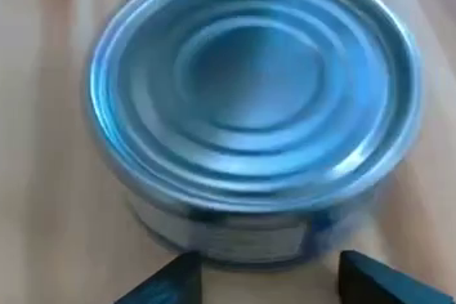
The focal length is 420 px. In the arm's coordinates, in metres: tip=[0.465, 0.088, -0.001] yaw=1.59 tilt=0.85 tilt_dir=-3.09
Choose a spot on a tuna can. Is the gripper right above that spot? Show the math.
Tuna can: at (253, 90)
Where the gripper would land: (278, 268)
Offset right in the image ≈ -0.005 m
Offset up in the image ≈ 0.035 m
Image right, in the arm's axes = (cos(yaw), sin(yaw)) = (cos(1.59), sin(1.59)) = (-0.019, 1.000)
Image up, in the arm's axes = (-sin(yaw), cos(yaw)) = (-1.000, -0.019)
Move = offset right * image right + offset up * image up = -0.005 * (-0.019, 1.000) + 0.035 * (-1.000, -0.019) = (-0.035, -0.006) m
Goal = tip + move = (0.465, 0.088) + (-0.035, -0.006) = (0.430, 0.082) m
Distance to move = sqrt((-0.035)^2 + (-0.006)^2) = 0.036 m
Lined up (within 0.02 m)? 0.036 >= 0.02, so no
